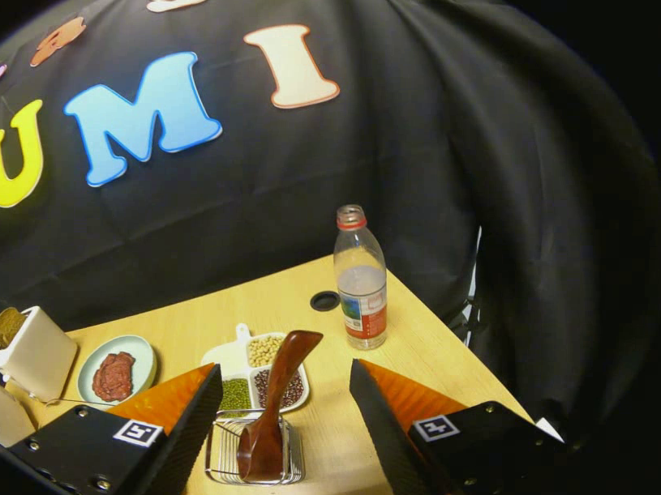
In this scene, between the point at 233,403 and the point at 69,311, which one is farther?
the point at 69,311

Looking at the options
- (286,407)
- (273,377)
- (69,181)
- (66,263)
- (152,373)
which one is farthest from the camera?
(66,263)

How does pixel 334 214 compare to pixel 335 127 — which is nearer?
pixel 335 127

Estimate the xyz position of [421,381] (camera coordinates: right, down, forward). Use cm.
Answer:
(12.0, 18.3, 26.9)

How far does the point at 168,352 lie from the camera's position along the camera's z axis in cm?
36.5

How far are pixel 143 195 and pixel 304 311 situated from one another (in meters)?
0.46

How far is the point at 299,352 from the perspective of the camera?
170 mm

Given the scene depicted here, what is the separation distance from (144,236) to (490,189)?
823mm

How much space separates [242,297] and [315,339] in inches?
14.33

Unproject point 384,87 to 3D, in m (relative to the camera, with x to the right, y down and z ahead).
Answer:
(0.156, -0.452, 0.531)

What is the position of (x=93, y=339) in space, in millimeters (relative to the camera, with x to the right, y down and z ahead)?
(-555, 254, 392)

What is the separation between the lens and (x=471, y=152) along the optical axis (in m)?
0.52

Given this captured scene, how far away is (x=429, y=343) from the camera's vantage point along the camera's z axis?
0.32m

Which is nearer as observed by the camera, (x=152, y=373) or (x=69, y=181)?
(x=152, y=373)

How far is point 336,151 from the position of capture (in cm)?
58.7

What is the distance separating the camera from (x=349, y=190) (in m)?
0.64

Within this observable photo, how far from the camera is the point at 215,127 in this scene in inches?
19.11

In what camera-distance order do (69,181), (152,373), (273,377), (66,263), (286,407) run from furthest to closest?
(66,263)
(69,181)
(152,373)
(286,407)
(273,377)

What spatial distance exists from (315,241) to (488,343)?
625mm

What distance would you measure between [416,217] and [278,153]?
381 millimetres

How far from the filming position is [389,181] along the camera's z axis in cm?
63.1

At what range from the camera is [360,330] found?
306 mm

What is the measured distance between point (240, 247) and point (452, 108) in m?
0.67
